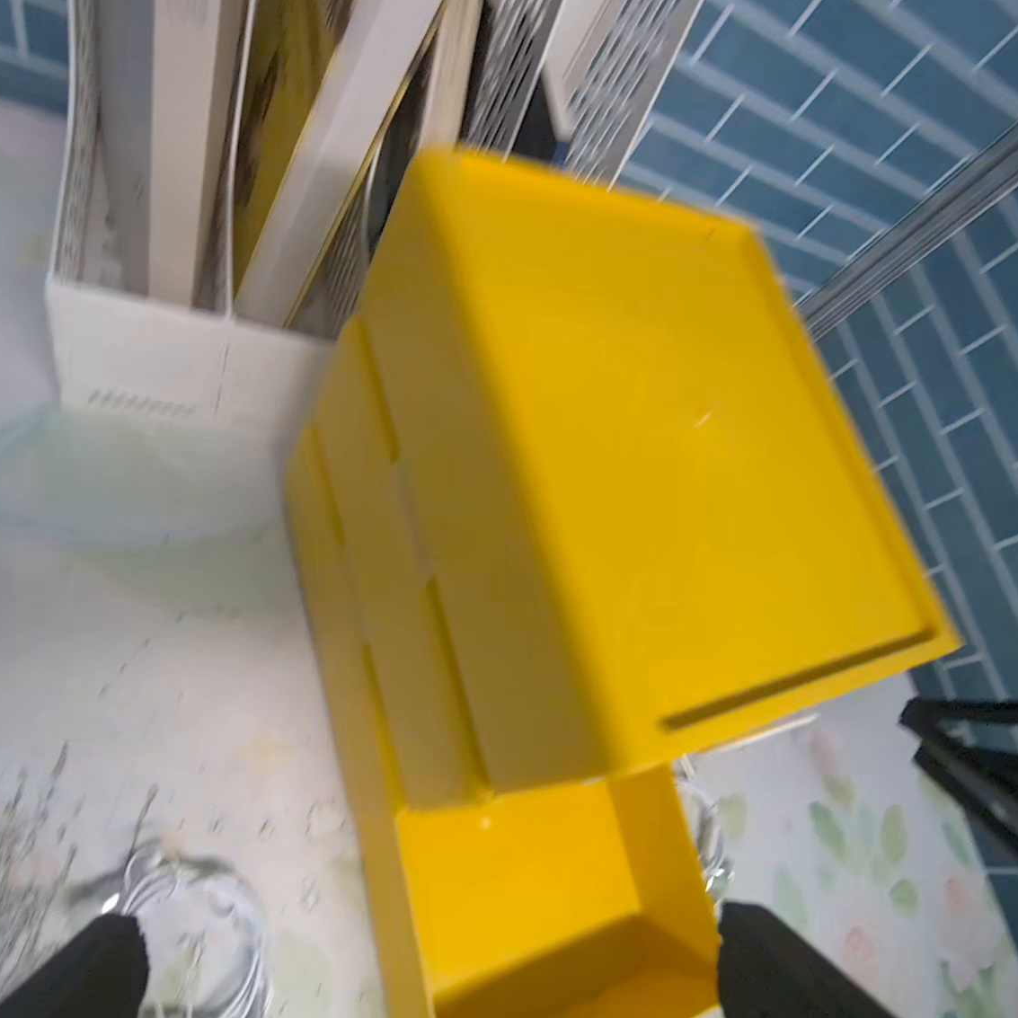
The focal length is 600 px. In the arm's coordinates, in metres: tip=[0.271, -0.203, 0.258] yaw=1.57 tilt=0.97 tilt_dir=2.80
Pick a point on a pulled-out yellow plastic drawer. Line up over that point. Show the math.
Pulled-out yellow plastic drawer: pixel (540, 909)
Spot straight below the gripper: (208, 884)
Gap right in the image ≈ 0.195 m
Gap up in the image ≈ -0.016 m
Image right, in the arm's axes = (cos(yaw), sin(yaw)) = (cos(1.57), sin(1.57)) = (0.001, 1.000)
Image up, in the arm's axes = (-sin(yaw), cos(yaw)) = (-1.000, 0.001)
Move = gap right · image right + gap up · image up = 0.195 · (0.001, 1.000) + (-0.016) · (-1.000, 0.001) = (0.016, 0.195) m
New position = tip + move = (0.271, -0.203) + (0.016, 0.195) = (0.287, -0.008) m
Distance to move = √(0.016² + 0.195²) = 0.196 m
Lined up before the move (within 0.02 m)? 0.196 ≥ 0.02, so no
